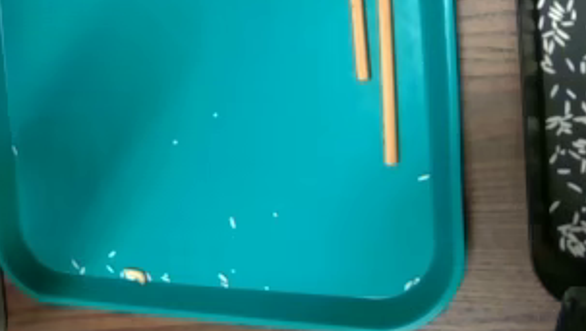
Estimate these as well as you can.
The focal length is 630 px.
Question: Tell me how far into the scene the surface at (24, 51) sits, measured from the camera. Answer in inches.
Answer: 15.5

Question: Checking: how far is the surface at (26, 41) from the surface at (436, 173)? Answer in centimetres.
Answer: 26.7

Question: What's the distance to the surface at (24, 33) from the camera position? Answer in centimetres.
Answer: 39.0

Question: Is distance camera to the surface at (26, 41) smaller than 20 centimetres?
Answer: No

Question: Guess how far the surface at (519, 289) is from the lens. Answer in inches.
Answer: 12.8

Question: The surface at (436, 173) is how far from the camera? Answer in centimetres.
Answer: 32.2

